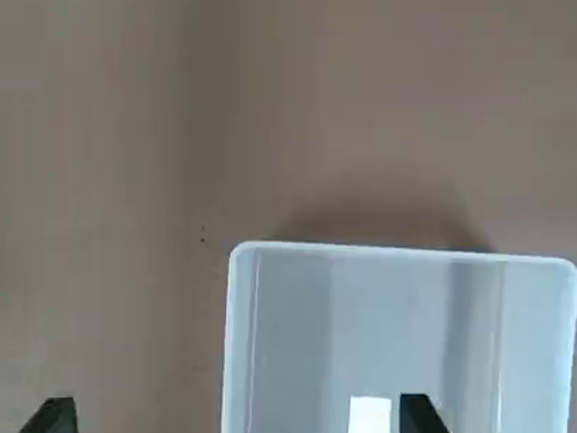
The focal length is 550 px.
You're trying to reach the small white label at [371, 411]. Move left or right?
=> right
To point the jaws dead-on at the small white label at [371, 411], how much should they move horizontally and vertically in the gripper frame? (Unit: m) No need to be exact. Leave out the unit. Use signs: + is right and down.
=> 0.09, 0.16
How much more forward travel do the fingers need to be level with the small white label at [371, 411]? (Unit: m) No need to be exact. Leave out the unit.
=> 0.30
